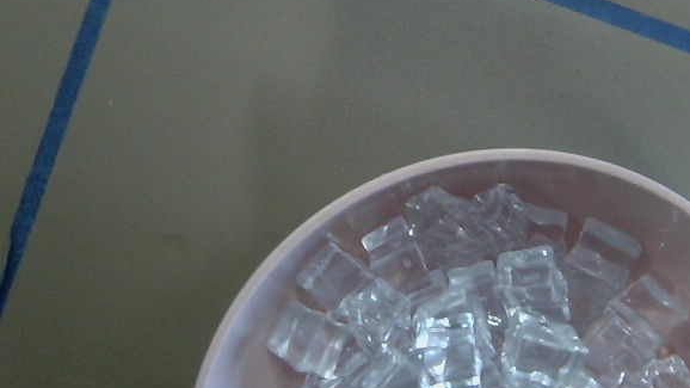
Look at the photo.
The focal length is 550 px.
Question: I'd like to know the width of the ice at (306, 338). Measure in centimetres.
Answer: around 2.7 cm

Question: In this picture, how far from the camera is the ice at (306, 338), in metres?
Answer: around 0.221 m

